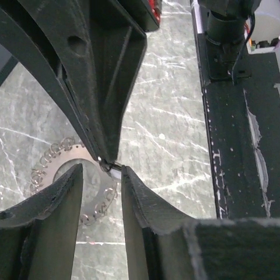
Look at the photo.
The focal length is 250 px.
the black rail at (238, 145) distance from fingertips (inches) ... 12.5
